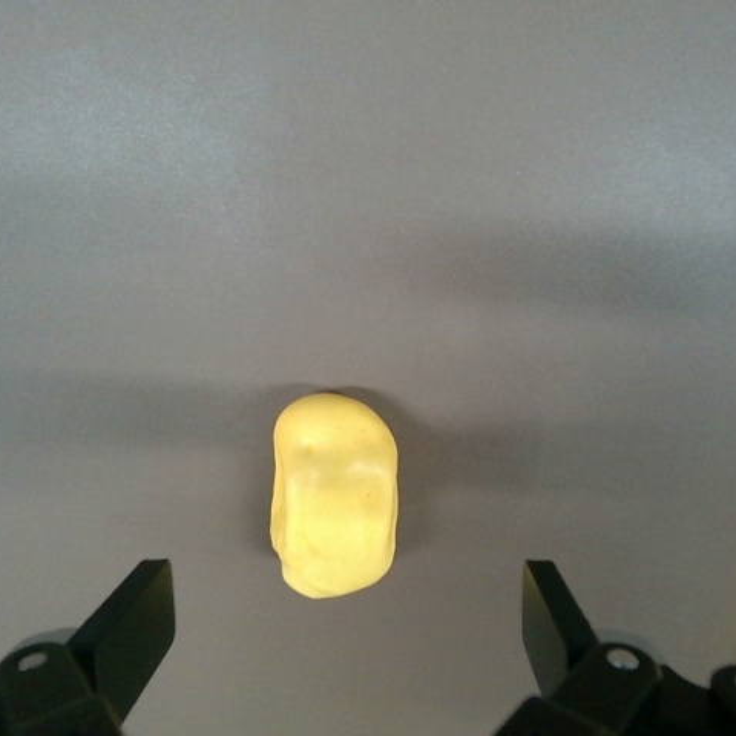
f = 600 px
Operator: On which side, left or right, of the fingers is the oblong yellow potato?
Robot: left
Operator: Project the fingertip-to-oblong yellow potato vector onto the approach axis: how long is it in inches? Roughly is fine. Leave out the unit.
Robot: 3
